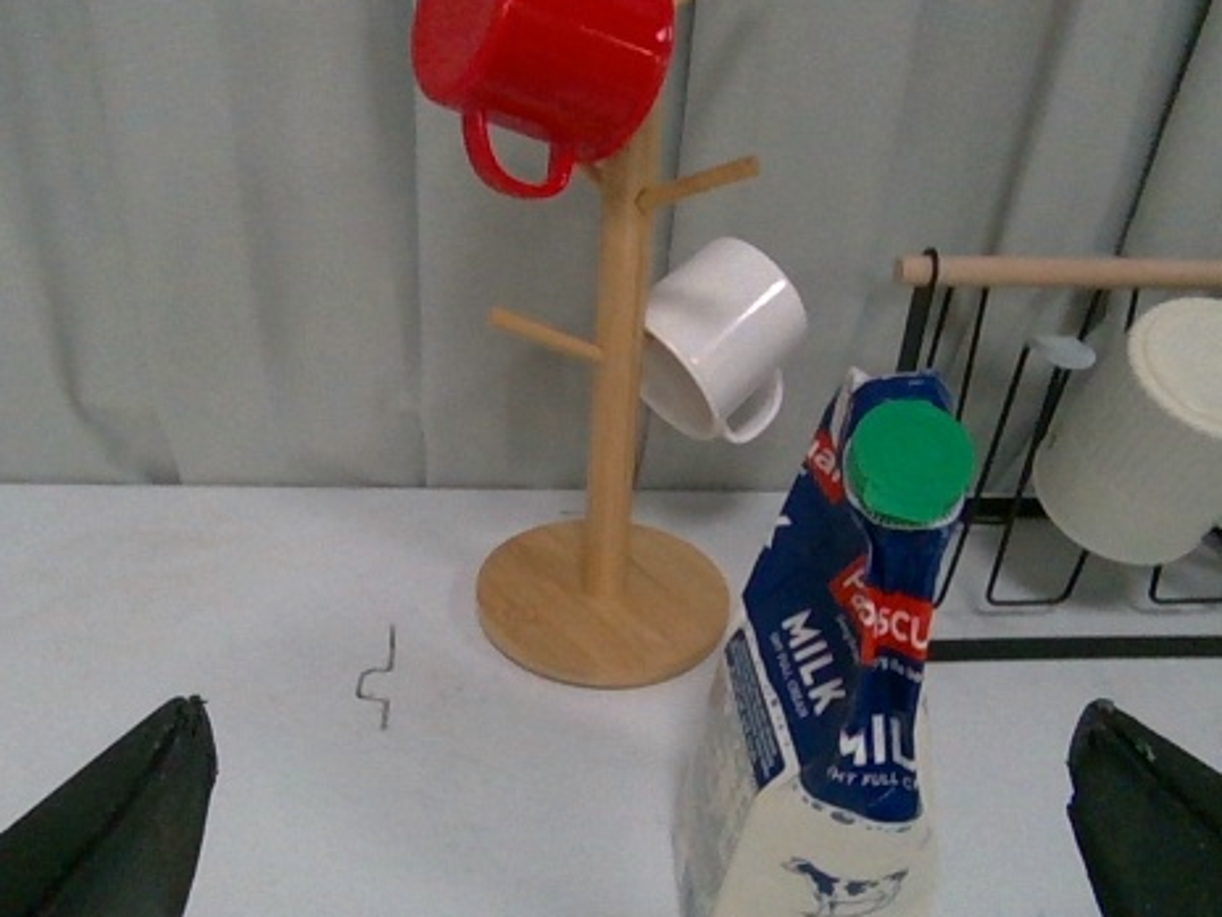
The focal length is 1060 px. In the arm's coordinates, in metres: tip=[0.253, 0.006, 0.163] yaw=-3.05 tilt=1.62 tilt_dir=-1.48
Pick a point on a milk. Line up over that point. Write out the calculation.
Milk: pixel (830, 683)
Where the gripper would land: below the image
Offset right in the image ≈ 0.078 m
Offset up in the image ≈ 0.149 m
Image right, in the arm's axes = (cos(yaw), sin(yaw)) = (cos(-3.05), sin(-3.05)) = (-0.996, -0.091)
Image up, in the arm's axes = (-sin(yaw), cos(yaw)) = (0.091, -0.996)
Move = offset right * image right + offset up * image up = 0.078 * (-0.996, -0.091) + 0.149 * (0.091, -0.996) = (-0.064, -0.156) m
Goal = tip + move = (0.253, 0.006) + (-0.064, -0.156) = (0.189, -0.150) m
Length of the move = sqrt((-0.064)^2 + (-0.156)^2) = 0.169 m
Lined up before the move (within 0.02 m)? 0.169 >= 0.02, so no
